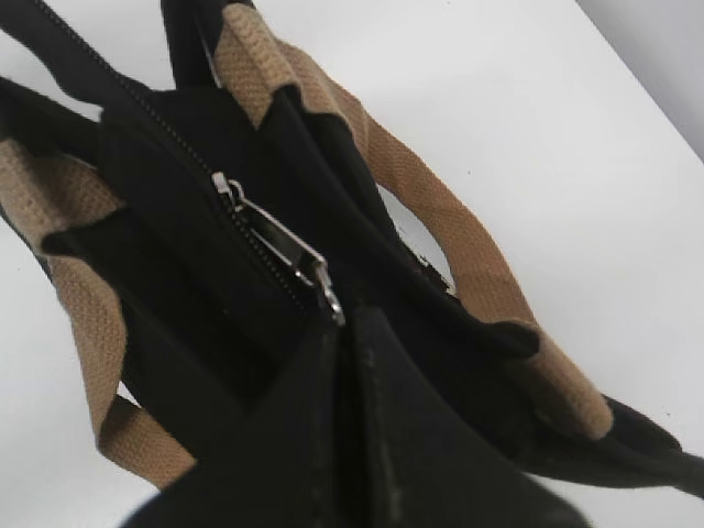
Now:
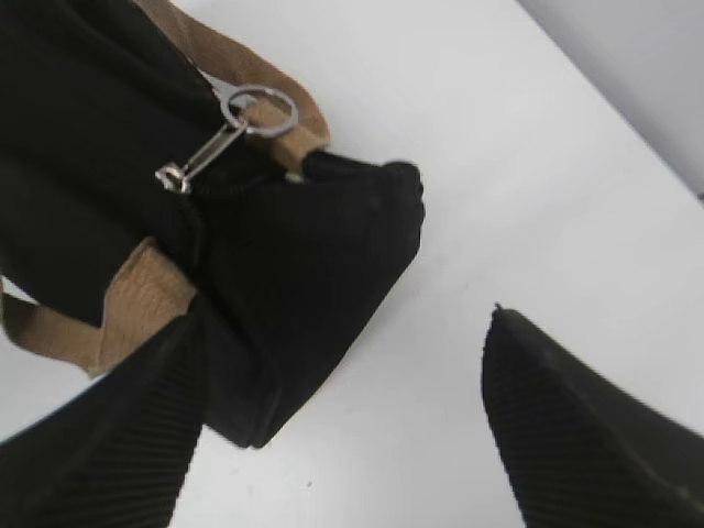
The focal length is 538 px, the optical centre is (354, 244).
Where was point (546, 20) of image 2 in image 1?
[680, 121]
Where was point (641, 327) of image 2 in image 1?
out of view
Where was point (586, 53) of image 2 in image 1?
out of view
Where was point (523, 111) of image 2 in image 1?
[652, 218]
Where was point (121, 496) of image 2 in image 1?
on the gripper
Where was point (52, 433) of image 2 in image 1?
on the gripper
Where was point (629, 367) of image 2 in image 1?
out of view
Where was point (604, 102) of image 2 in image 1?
out of view
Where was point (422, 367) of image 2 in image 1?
hidden
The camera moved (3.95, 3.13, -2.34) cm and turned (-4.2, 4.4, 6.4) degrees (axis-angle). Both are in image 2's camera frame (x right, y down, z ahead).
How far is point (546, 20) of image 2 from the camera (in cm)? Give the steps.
Same point in image 1: (680, 121)
Lens distortion: small
Corrected for the turn = (680, 121) rotated by (4.2, -4.4, -6.4) degrees = (615, 52)
Parallax in x = 615 − 546 = 69 px
Pixels from centre = 615 − 354 = 261 px
Depth = (focal length × move right − pixels from centre × move ahead) ÷ parallax = (538 × 3.95 − 261 × (-2.34)) ÷ 69 = (2125.1 − (-610.74)) ÷ 69 = 2735.84 ÷ 69 = 39.6 cm
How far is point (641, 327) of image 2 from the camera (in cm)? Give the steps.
Same point in image 1: out of view, so can't triangulate
Estimated depth ≈ 35.3 cm
